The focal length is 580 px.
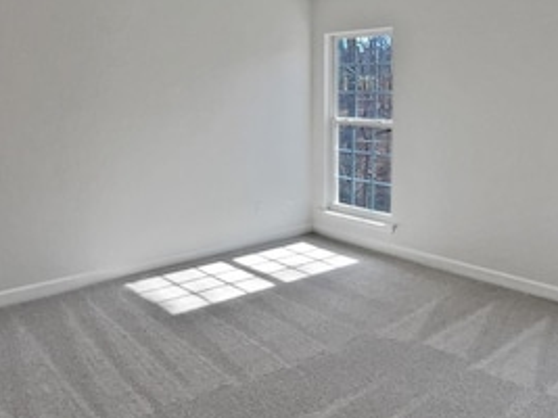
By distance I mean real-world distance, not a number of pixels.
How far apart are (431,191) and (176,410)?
304 centimetres

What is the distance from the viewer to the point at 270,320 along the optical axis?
153 inches

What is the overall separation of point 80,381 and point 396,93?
137 inches

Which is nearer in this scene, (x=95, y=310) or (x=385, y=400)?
(x=385, y=400)

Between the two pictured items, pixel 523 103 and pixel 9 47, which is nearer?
pixel 9 47

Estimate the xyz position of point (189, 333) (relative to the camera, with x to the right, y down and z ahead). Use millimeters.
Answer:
(-565, 719, 3618)

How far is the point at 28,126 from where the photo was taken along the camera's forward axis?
374cm

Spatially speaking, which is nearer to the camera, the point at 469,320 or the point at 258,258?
the point at 469,320

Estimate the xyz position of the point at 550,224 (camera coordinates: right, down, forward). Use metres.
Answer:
(1.86, 0.06, 4.50)

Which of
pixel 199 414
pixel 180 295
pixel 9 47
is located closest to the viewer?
pixel 199 414

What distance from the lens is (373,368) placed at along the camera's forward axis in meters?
3.35

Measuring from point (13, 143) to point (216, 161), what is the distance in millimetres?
1811

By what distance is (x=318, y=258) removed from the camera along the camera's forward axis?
5.22 meters

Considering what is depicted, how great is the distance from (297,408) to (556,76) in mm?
2929

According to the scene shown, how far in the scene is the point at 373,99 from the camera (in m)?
5.44

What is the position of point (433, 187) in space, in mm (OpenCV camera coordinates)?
(1224, -222, 5064)

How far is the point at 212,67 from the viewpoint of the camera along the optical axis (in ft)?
15.8

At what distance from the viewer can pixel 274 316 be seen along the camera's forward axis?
3947 millimetres

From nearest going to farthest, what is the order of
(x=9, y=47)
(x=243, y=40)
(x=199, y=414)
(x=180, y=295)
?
(x=199, y=414)
(x=9, y=47)
(x=180, y=295)
(x=243, y=40)

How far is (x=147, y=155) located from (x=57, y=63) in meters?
1.04

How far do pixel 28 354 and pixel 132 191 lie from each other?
1.57m

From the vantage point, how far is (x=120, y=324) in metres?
3.67

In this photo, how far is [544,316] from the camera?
422 cm
